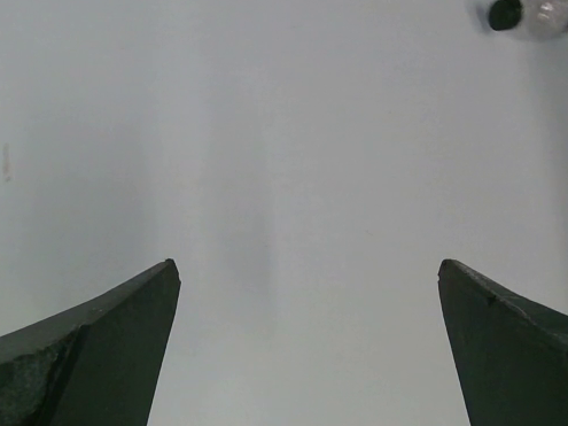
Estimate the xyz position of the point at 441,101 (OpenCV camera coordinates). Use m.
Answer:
(0.148, -0.105, 0.414)

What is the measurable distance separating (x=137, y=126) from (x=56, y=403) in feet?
0.90

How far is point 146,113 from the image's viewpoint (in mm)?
336

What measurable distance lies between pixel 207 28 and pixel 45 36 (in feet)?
0.38

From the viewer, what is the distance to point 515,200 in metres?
0.42

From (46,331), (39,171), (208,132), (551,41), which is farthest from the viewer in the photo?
(551,41)

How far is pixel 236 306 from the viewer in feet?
1.09

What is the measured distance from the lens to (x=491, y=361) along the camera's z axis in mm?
99

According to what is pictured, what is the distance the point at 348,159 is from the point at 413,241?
9.2cm

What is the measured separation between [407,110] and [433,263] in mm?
139

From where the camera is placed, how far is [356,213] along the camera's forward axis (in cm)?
37.2

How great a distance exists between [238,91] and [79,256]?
0.17 metres

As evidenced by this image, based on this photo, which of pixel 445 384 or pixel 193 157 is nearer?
pixel 193 157

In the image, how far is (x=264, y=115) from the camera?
0.36 meters

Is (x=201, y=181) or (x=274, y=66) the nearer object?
(x=201, y=181)

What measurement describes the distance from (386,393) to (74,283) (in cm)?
24.8

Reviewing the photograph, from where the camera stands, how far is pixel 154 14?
349 mm

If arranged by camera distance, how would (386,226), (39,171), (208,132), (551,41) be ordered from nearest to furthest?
(39,171)
(208,132)
(386,226)
(551,41)

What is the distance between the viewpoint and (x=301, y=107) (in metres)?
0.37

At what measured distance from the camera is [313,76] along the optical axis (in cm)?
37.9

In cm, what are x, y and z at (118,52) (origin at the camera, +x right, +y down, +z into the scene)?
(-12.1, -11.8, 33.7)

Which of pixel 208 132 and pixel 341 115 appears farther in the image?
pixel 341 115

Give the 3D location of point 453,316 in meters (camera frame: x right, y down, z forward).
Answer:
(0.050, 0.031, 0.129)
